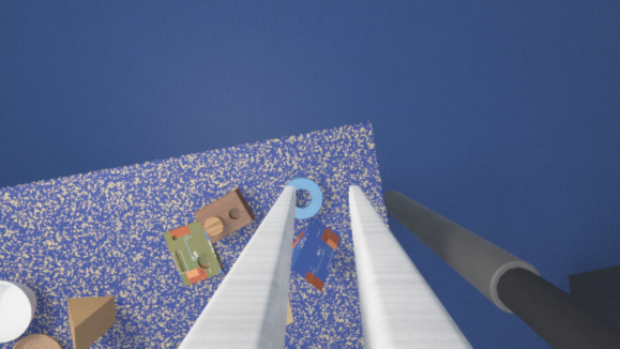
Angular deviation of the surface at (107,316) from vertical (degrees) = 0
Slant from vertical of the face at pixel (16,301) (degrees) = 90
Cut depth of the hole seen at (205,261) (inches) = 0.3
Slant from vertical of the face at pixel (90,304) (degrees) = 0
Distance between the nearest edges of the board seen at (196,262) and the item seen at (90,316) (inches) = 4.6
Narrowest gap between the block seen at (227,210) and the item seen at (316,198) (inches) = 2.0
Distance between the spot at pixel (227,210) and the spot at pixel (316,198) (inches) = 5.5
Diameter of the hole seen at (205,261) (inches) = 1.0
